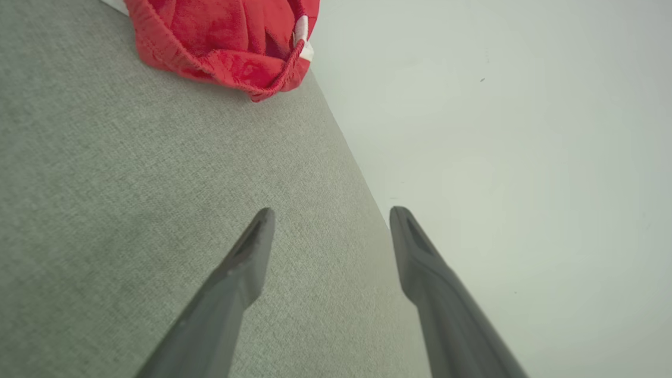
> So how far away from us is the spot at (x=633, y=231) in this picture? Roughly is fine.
25 inches
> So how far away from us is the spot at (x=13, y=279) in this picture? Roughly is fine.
4 inches
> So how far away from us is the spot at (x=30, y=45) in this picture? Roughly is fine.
5 inches
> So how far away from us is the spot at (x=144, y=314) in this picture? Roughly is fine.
5 inches
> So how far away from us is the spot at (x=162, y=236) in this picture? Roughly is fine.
6 inches
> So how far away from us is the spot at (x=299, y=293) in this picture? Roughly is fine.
9 inches
